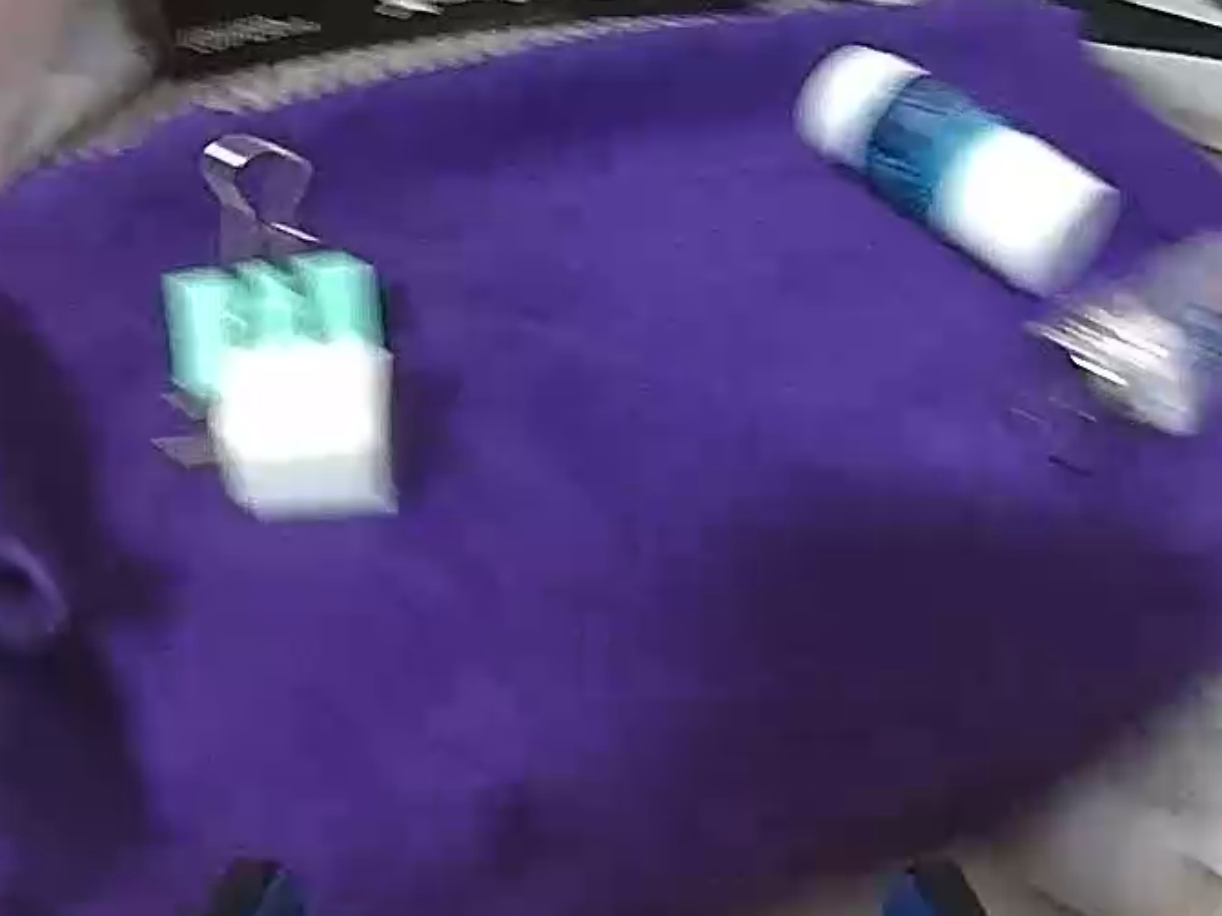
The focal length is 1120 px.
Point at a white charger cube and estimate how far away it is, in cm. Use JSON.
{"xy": [303, 410], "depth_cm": 20.0}
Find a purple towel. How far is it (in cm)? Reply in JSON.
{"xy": [738, 590], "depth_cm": 21.3}
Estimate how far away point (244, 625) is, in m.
0.203
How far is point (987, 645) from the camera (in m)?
0.209
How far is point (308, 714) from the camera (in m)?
0.194
